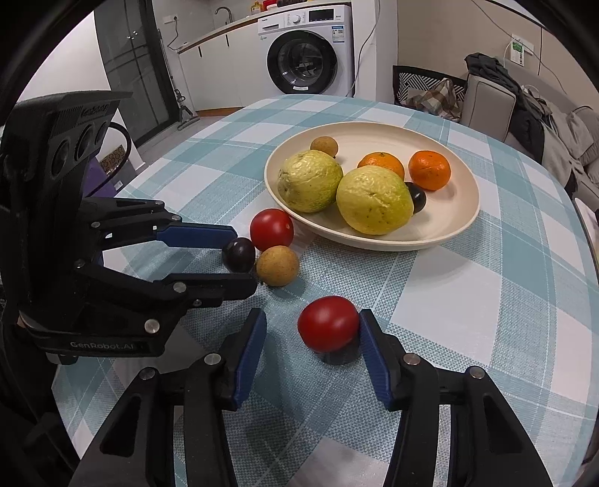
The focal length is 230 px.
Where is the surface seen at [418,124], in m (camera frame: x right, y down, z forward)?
(0.187, -0.231, 0.314)

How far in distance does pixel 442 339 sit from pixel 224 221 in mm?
199

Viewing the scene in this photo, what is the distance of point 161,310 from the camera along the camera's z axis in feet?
0.269

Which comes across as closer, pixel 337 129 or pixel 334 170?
pixel 334 170

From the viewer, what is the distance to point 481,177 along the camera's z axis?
0.713 ft

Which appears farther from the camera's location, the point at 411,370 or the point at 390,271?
the point at 390,271

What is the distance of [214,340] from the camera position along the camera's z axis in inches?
5.25

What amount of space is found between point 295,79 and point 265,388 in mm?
1883

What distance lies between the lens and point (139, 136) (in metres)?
1.775

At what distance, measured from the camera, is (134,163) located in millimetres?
1240

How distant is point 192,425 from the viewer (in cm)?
4.2

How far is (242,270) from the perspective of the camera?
0.494ft

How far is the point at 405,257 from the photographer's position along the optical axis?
0.159 m

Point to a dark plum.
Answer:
(416, 197)

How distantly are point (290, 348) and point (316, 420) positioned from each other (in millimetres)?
46

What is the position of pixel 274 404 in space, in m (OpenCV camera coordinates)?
(-0.020, 0.081, 0.109)

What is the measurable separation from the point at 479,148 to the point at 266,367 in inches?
16.28

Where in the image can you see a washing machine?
(311, 56)

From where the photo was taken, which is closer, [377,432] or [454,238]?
[377,432]
